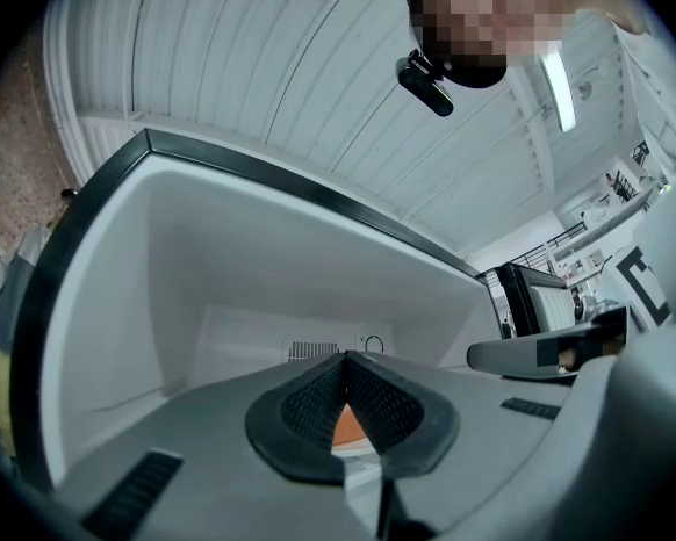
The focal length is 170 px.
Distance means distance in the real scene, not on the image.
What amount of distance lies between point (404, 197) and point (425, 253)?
2.228 metres

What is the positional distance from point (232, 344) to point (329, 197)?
0.209 metres

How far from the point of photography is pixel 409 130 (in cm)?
127.1

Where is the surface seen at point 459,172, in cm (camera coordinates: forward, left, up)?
(161.7, -140.3, 114.0)

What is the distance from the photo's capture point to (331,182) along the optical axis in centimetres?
165.5

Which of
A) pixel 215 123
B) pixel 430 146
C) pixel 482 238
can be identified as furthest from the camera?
pixel 482 238

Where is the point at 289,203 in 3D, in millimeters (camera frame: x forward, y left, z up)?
(87, 25, 35)

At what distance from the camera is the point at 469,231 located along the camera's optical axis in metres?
2.571

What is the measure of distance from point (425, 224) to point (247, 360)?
2826mm

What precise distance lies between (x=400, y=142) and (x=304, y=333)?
1.844 m

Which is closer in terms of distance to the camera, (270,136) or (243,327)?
(243,327)

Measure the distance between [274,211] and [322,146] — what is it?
1.776 metres

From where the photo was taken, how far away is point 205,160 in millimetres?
67

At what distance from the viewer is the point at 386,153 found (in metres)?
1.505

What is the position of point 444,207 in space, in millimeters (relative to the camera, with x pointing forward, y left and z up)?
(2125, -1476, 882)

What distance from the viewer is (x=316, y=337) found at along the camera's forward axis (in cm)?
26.8

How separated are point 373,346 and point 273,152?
176.4cm

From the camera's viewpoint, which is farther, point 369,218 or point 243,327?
point 243,327

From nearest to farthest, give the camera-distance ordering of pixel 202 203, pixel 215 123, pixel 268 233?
pixel 202 203 < pixel 268 233 < pixel 215 123

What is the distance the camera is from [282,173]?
0.295ft

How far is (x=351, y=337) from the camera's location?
0.298 metres

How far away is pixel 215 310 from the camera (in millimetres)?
193

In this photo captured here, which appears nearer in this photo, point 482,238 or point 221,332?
point 221,332
